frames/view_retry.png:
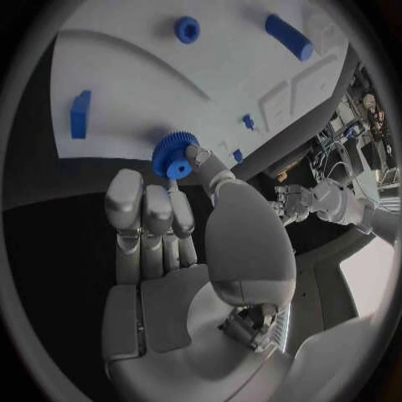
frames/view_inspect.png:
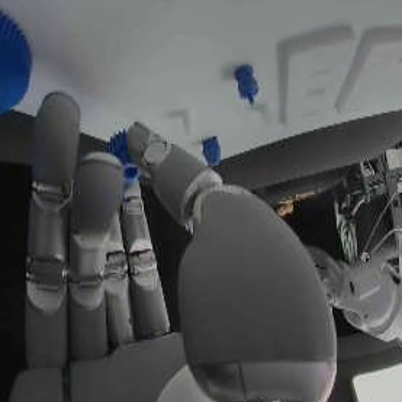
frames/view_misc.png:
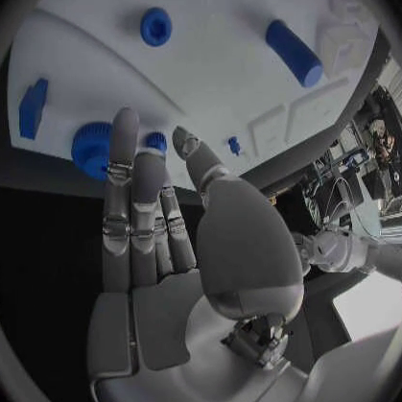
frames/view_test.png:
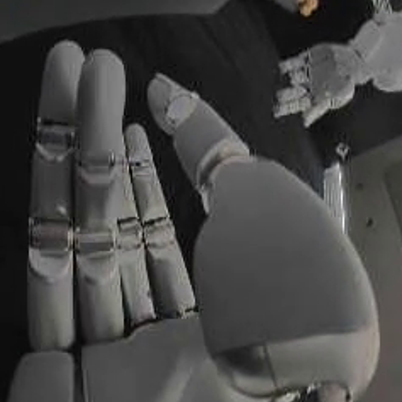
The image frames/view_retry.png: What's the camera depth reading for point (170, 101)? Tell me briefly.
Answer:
Approximately 95 mm.
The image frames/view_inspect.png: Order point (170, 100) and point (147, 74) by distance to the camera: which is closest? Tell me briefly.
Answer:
Point (147, 74) is closest.
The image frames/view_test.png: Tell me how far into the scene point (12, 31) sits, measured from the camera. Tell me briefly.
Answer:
Maybe 209 mm.
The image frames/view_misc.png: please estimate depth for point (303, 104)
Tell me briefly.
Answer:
It's 128 mm away.
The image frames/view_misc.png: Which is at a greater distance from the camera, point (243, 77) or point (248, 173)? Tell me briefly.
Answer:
The more distant is point (248, 173).
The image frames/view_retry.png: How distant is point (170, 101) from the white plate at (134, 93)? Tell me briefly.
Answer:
roughly 36 mm
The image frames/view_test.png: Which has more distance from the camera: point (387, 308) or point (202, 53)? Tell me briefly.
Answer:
Point (387, 308) is more distant.
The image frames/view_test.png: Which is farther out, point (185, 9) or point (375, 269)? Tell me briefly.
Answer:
Point (375, 269) is more distant.
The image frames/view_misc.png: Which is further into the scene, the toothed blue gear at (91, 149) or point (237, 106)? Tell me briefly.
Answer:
It's point (237, 106).
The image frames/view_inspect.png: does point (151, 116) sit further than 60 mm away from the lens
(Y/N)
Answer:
Y
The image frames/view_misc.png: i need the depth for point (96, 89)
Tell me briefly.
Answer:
It's about 58 mm away.
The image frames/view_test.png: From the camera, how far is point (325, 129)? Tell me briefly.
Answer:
It's about 2562 mm away.
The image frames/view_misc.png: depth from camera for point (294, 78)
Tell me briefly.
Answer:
Roughly 90 mm.
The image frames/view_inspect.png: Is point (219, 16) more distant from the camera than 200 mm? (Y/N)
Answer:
N
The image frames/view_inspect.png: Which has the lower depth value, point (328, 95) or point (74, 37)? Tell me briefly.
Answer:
Going with point (74, 37).
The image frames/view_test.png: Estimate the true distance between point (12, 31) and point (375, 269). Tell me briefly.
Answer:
Looks like 2341 mm.
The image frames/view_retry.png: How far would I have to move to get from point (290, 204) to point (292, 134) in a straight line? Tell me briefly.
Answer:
Somewhere around 198 mm.
